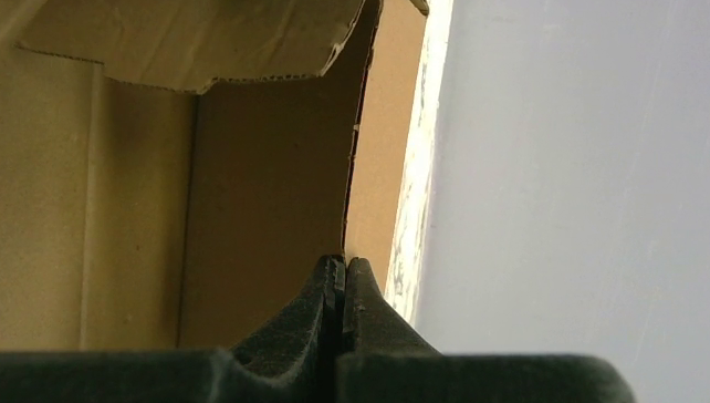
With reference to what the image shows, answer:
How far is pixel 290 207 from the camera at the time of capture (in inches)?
6.69

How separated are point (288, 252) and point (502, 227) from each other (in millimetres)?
520

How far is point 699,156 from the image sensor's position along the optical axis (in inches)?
20.62

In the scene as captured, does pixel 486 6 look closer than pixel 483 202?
Yes

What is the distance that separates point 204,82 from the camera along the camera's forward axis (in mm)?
105

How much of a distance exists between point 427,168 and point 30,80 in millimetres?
505

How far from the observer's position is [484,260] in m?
0.665

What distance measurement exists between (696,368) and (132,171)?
27.17 inches

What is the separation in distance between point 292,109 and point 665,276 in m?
0.583

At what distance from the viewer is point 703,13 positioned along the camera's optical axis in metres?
0.488

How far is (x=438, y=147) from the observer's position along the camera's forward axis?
25.40 inches

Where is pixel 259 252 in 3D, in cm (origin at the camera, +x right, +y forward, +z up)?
(-3.6, 18.2, -1.9)

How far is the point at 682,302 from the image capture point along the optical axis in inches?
22.51

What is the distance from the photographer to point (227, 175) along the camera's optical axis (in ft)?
0.624

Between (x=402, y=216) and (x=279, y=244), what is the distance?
36.6cm

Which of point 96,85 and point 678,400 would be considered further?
point 678,400

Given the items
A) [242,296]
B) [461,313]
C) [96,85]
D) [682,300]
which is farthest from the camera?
[461,313]

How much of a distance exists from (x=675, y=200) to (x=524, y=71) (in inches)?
9.08

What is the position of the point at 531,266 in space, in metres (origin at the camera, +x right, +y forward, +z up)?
(0.237, 0.640, -0.087)

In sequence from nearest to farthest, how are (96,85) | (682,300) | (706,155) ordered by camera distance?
(96,85)
(706,155)
(682,300)

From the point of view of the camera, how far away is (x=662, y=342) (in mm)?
595

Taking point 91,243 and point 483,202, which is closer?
point 91,243

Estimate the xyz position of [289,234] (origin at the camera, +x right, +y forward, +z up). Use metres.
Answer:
(-0.023, 0.171, -0.012)
